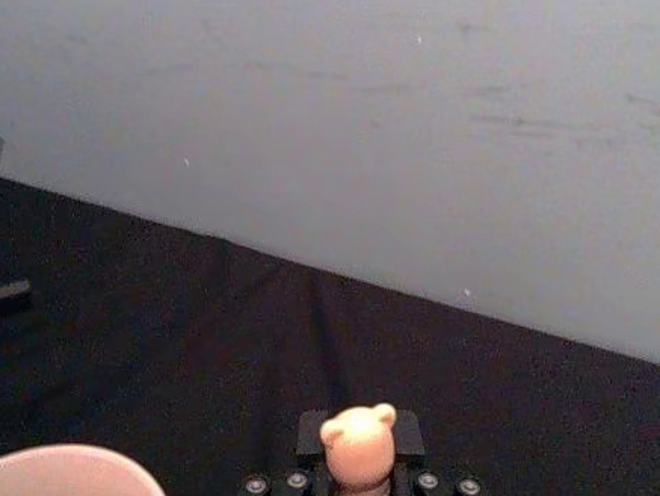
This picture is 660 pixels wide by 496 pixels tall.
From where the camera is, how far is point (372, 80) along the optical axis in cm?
44.2

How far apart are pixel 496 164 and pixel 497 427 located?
0.181m

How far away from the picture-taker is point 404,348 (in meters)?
0.447

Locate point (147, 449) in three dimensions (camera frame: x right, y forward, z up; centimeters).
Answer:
(-11.5, 37.4, -12.7)

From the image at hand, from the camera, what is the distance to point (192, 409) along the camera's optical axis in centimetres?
40.2

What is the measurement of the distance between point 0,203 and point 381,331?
0.494m

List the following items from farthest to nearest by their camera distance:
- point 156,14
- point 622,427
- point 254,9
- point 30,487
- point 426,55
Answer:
point 156,14
point 254,9
point 426,55
point 622,427
point 30,487

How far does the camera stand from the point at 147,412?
1.315 feet

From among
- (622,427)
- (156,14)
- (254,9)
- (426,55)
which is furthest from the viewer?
(156,14)

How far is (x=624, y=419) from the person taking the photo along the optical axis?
1.255 ft

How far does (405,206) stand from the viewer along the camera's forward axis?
480mm

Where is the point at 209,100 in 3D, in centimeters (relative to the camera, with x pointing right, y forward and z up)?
(-10.8, 53.0, 13.2)

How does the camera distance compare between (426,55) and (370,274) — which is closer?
(426,55)

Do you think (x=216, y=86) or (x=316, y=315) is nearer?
(x=316, y=315)

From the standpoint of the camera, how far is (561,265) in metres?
0.437

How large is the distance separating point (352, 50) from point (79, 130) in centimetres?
35.3

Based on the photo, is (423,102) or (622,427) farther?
(423,102)

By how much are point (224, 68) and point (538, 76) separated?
0.853 ft

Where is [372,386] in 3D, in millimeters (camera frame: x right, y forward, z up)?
(29, 414, -96)

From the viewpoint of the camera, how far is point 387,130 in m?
0.456

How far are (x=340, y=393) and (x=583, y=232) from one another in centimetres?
20.4

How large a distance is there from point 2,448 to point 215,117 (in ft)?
1.020

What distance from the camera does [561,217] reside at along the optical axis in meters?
0.419
